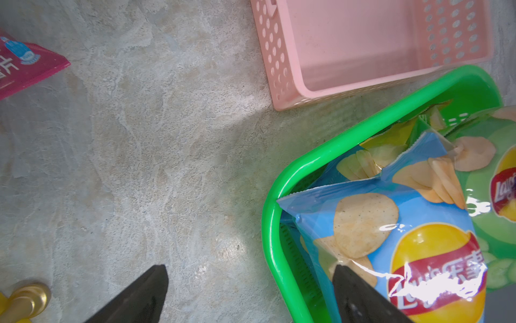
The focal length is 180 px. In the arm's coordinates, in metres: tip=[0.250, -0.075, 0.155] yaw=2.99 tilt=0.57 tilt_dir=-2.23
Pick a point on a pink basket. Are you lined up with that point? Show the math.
Pink basket: pixel (339, 47)
Where the gripper would land: (219, 211)
Offset right in the image ~ 0.182 m
Offset up in the image ~ 0.225 m
Image right, in the arm's axes = (cos(yaw), sin(yaw)) = (cos(2.99), sin(2.99)) = (-0.989, 0.151)
Image up, in the arm's axes = (-sin(yaw), cos(yaw)) = (-0.151, -0.989)
Move = offset right * image right + offset up * image up = 0.182 * (-0.989, 0.151) + 0.225 * (-0.151, -0.989) = (-0.214, -0.195) m
Goal = tip + move = (0.250, -0.075) + (-0.214, -0.195) = (0.036, -0.270) m
Length of the move = sqrt((-0.214)**2 + (-0.195)**2) = 0.290 m
Lined up (within 0.02 m)? 0.290 >= 0.02, so no
